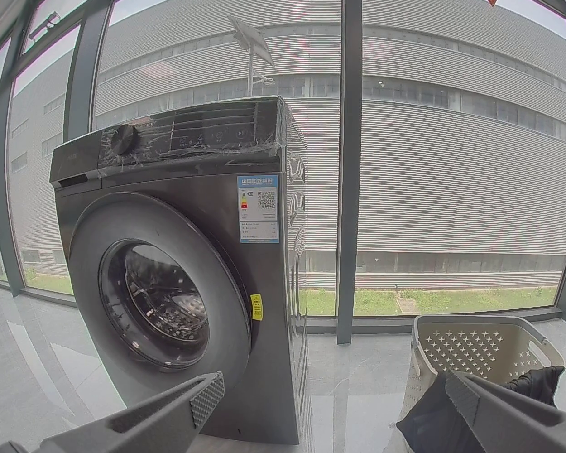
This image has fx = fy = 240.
- the black garment at (438, 436) depth from viewpoint (centimeters): 28.3
- the point at (477, 296) distance from viewpoint (centimeters): 95.9
- distance the point at (244, 330) to the beige perforated laundry basket at (483, 344) (centimeters): 69.3
- farthest of the beige perforated laundry basket at (483, 344) and the point at (429, 309): point at (429, 309)
